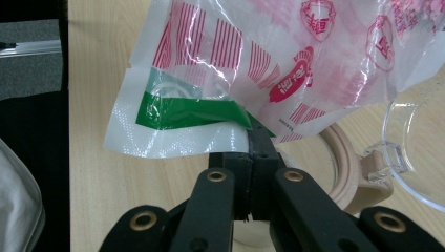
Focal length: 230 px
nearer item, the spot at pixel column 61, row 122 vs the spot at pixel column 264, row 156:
spot at pixel column 264, row 156
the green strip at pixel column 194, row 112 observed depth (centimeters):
9.5
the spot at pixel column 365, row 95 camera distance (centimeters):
13.6
